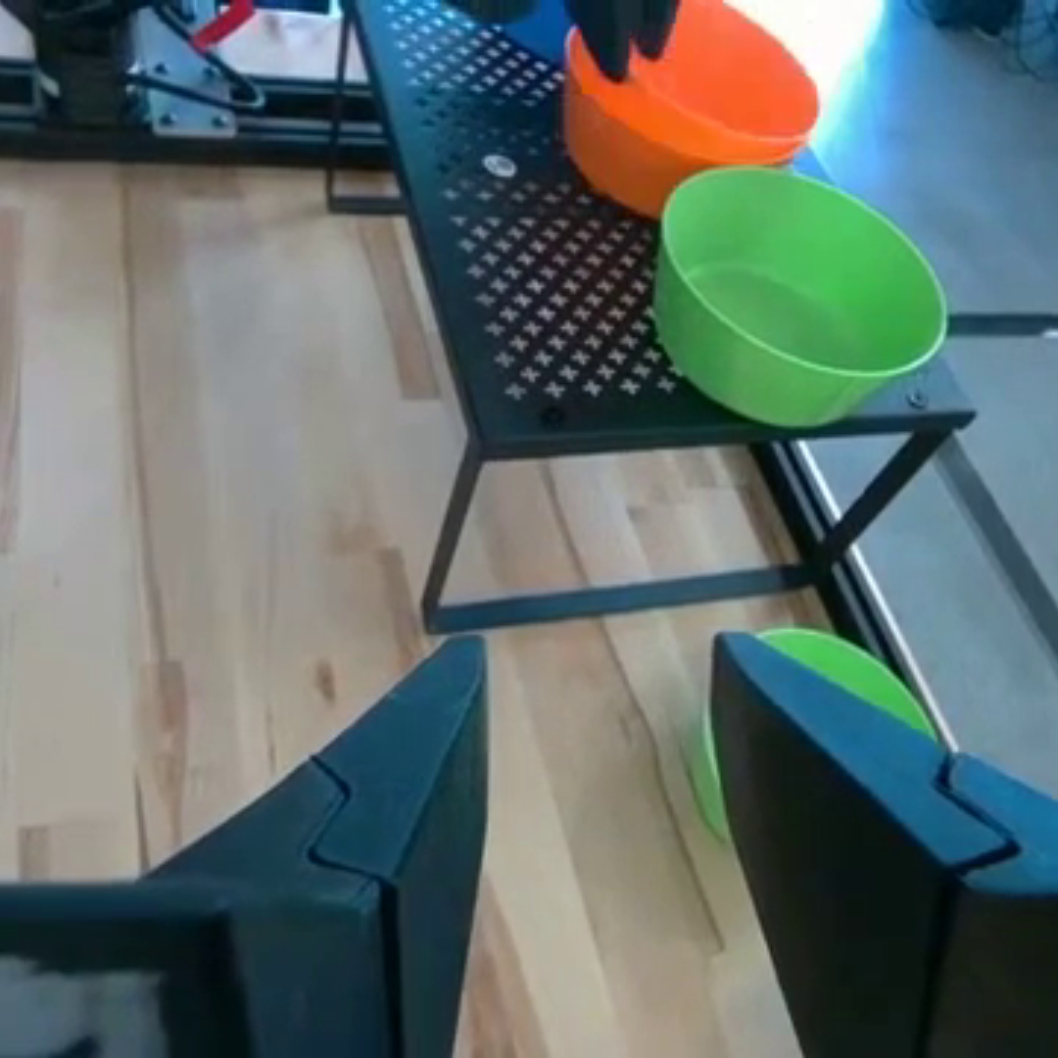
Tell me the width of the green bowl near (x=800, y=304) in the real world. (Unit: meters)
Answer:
0.116 m.
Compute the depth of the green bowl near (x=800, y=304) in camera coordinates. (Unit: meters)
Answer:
0.425 m.
